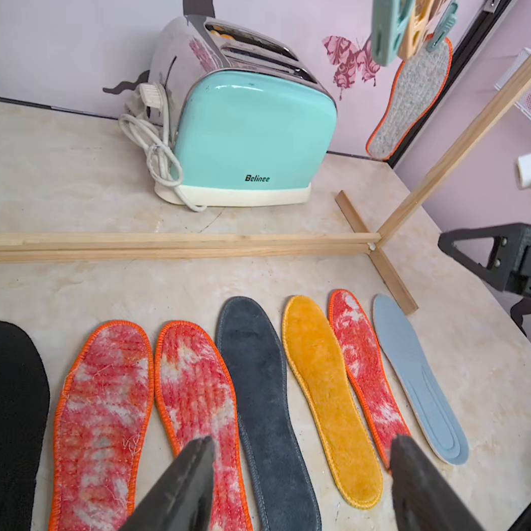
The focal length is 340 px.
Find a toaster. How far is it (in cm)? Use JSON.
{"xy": [250, 112], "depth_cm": 43.1}
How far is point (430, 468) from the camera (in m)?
0.079
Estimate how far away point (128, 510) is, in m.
0.264
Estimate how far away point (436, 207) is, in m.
0.938
